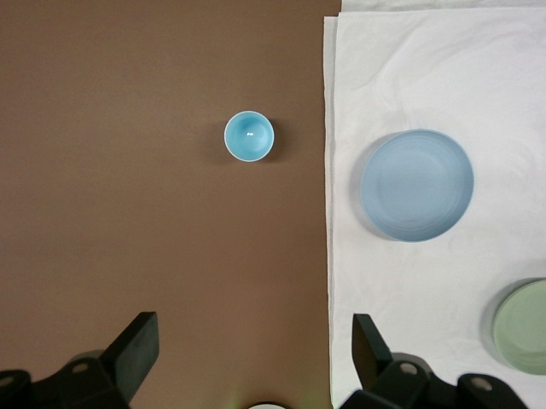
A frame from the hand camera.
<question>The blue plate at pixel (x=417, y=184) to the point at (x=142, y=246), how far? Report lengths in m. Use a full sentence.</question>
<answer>Going straight from the blue plate at pixel (x=417, y=184) to the point at (x=142, y=246) covers 0.526 meters.</answer>
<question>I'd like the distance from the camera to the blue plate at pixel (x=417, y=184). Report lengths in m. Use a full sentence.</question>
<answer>Along the camera's viewing axis, the blue plate at pixel (x=417, y=184) is 0.591 meters out.</answer>
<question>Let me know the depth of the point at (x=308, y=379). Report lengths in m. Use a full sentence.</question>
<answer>The point at (x=308, y=379) has a depth from the camera of 0.679 meters.</answer>
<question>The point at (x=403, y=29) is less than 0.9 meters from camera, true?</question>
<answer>Yes.</answer>
